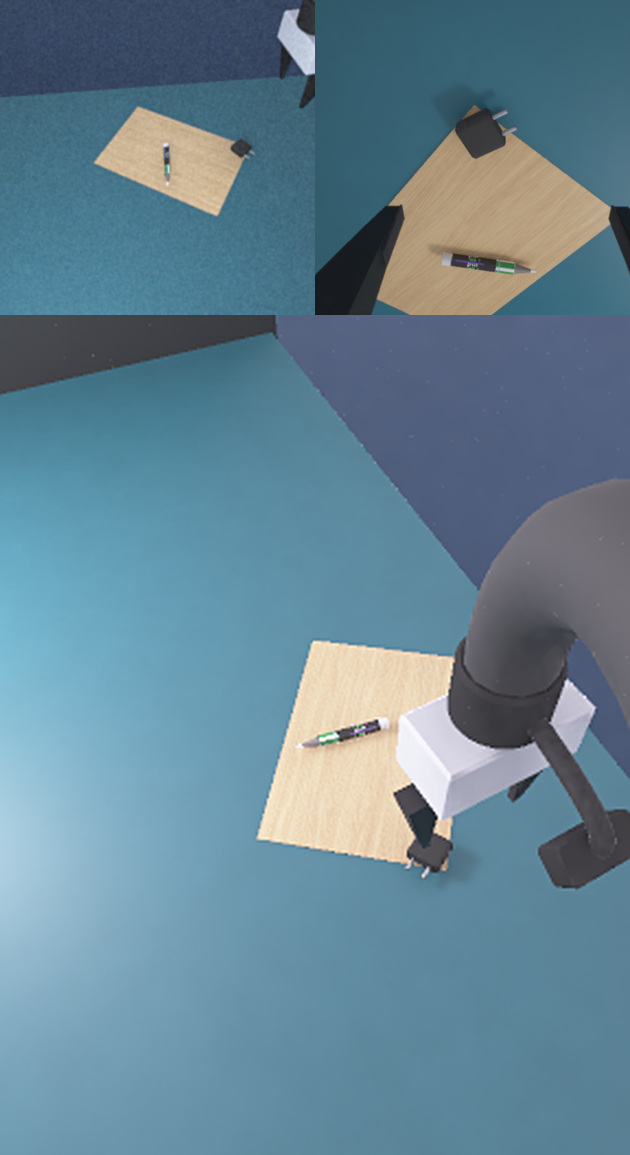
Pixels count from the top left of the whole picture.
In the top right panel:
* **in-plane offset from the gripper's centerline to the marker:** Left: 2 cm / down: 24 cm.
* **forward reach from the gripper tips to the charger:** 17 cm.
* **the marker ahead of fingertips along the tool axis:** 18 cm.
